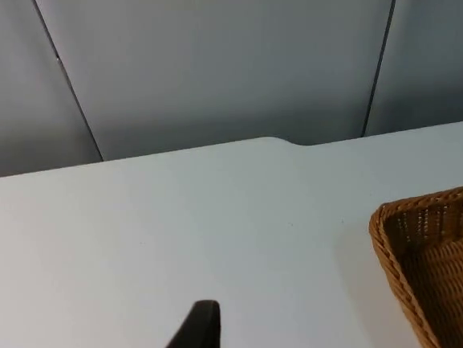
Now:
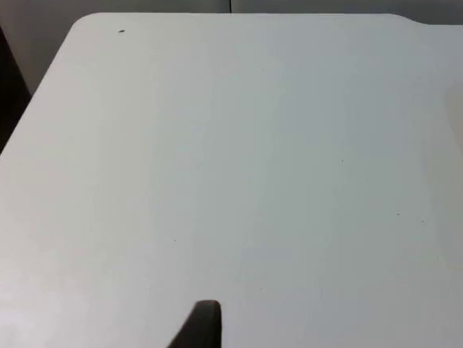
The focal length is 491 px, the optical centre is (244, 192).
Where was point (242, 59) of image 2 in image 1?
[118, 237]
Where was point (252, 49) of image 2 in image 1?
[127, 220]
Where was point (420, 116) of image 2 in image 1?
[317, 288]
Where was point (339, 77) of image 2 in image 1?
[227, 246]
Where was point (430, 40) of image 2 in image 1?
[313, 174]
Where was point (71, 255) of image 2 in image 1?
out of view
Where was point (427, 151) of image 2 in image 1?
[330, 340]
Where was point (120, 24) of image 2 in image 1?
out of view
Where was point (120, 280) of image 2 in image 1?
out of view
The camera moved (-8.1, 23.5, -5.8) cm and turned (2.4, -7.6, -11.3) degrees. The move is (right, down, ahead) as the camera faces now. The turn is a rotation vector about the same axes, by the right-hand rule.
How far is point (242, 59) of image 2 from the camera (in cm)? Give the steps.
Match in image 1: (118, 237)
Lens distortion: small
Corrected for the turn = (118, 237) rotated by (-2.4, 7.6, 11.3) degrees = (177, 238)
Disparity in y = 238 − 59 = 179 px
Pixels from centre = 238 − 192 = 46 px
Depth = (focal length × move down − pixels from centre × move ahead) ÷ disparity = (491 × 23.5 − 46 × (-5.8)) ÷ 179 = (11538.5 − (-266.8)) ÷ 179 = 11805.3 ÷ 179 = 66.0 cm
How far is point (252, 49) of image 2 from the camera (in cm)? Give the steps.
Match in image 1: (127, 220)
Lens distortion: small
Corrected for the turn = (127, 220) rotated by (-2.4, 7.6, 11.3) degrees = (188, 223)
Disparity in y = 223 − 49 = 174 px
Pixels from centre = 223 − 192 = 31 px
Depth = (focal length × move down − pixels from centre × move ahead) ÷ disparity = (491 × 23.5 − 31 × (-5.8)) ÷ 174 = (11538.5 − (-179.8)) ÷ 174 = 11718.3 ÷ 174 = 67.3 cm
